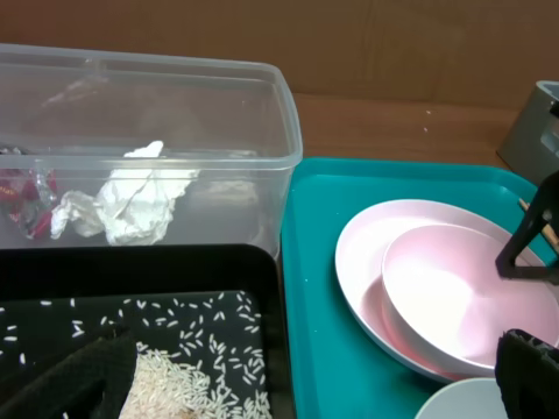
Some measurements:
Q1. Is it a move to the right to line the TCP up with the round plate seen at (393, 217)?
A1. Yes

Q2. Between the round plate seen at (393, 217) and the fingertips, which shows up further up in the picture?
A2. The round plate seen at (393, 217)

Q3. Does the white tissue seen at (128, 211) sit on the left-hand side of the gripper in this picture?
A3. Yes

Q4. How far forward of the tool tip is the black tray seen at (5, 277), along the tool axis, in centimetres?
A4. 12.7 centimetres

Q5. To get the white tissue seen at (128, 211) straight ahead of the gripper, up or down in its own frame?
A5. Down

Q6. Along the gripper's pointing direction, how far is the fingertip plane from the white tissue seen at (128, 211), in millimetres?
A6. 160 millimetres

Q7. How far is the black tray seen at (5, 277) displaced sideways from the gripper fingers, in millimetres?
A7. 202 millimetres to the left

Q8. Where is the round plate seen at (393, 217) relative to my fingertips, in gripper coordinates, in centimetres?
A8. 7.1 centimetres to the right, 9.2 centimetres down, 25.1 centimetres forward

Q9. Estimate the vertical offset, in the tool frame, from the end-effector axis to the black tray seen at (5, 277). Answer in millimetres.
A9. 73 millimetres down

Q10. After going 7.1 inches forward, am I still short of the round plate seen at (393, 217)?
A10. Yes

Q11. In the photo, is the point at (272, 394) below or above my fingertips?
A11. Below

